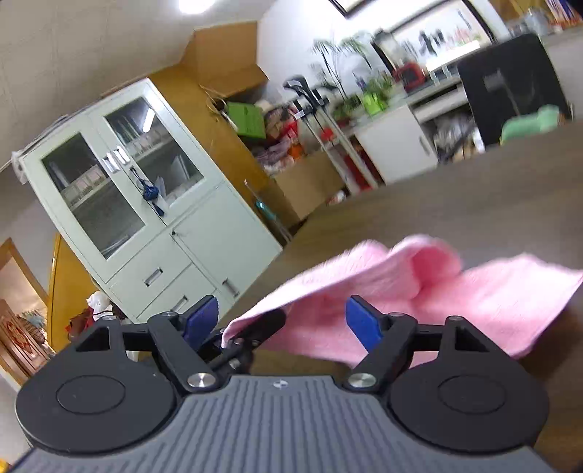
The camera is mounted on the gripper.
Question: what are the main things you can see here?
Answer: pink cloth, dark table, black gripper fingers, white cabinet, cardboard boxes

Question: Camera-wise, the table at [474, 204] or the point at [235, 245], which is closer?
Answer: the table at [474, 204]

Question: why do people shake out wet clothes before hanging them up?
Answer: it gets rid of some of the creases so they dry smoother.

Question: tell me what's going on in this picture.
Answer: a tilted view from a gripper looks across a dark tabletop with a crumpled pink cloth on it. behind it there's a white cabinet with glass doors, some cardboard boxes and a cluttered work surface. the room looks like a busy lab or workshop.

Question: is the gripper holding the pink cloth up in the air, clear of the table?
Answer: no, most of the pink cloth is lying on the table.

